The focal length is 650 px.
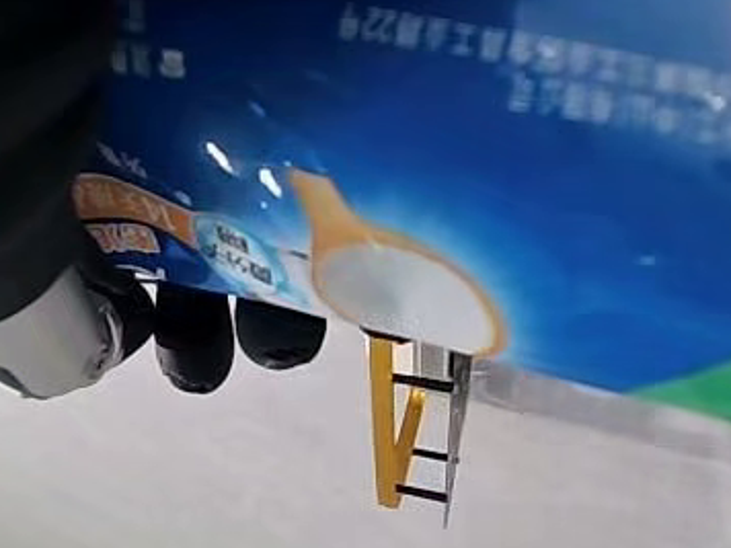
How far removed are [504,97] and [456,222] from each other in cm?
1.5

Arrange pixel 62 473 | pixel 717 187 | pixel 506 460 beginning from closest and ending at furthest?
pixel 717 187
pixel 506 460
pixel 62 473

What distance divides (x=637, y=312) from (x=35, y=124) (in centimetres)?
7.4

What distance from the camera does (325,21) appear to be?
0.074 meters

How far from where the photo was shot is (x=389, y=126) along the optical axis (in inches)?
2.98

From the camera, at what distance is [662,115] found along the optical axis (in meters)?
0.071

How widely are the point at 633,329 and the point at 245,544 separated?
0.764 m

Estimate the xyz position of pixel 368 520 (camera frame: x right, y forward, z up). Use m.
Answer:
(0.003, 0.668, -0.254)

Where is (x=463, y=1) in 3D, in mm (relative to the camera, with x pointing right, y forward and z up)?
(9, 70, 27)

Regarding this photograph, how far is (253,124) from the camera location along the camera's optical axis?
8.1 centimetres

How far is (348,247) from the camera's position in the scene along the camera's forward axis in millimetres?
89

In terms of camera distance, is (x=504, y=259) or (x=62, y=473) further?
(x=62, y=473)

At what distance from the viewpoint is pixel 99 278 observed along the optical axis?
0.108 m

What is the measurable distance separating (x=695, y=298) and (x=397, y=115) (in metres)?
0.042

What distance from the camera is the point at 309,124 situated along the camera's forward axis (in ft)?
0.256

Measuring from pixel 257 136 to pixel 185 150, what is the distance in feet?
0.037

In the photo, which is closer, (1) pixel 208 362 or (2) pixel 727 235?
(2) pixel 727 235

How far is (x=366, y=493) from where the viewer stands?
64.4 cm

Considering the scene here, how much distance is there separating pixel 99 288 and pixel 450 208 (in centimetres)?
6.3

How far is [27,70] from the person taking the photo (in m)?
0.056

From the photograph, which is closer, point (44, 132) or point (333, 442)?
point (44, 132)

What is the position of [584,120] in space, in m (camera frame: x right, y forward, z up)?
(0.021, 0.073, 0.015)

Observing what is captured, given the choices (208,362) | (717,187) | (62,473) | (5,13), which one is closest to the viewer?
(5,13)
